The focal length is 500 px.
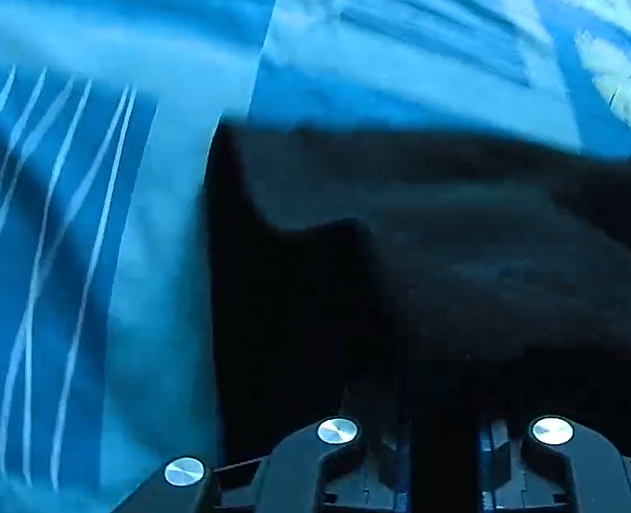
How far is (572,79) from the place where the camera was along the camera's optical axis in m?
0.344

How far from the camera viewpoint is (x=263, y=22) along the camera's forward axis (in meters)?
0.253

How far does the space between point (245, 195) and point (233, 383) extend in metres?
0.066

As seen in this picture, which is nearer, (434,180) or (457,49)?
(434,180)

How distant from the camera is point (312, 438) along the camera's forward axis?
8.1cm

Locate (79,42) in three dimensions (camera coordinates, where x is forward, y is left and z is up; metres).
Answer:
(0.208, 0.121, 0.097)

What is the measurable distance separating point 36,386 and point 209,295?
0.244ft

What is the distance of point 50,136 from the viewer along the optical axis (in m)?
0.184

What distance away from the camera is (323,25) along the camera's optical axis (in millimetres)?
267

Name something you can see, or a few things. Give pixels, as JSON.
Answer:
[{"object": "pants", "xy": [488, 255]}]

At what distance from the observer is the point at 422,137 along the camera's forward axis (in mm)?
216

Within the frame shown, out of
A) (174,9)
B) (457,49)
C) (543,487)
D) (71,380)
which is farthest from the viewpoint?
(457,49)

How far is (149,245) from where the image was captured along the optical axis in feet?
0.600

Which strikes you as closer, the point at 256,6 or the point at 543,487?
the point at 543,487

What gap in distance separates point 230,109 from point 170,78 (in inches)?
1.34

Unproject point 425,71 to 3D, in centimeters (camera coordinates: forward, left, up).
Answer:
(27.9, -6.3, 11.1)

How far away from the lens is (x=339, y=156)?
0.647 feet

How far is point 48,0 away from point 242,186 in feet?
0.524
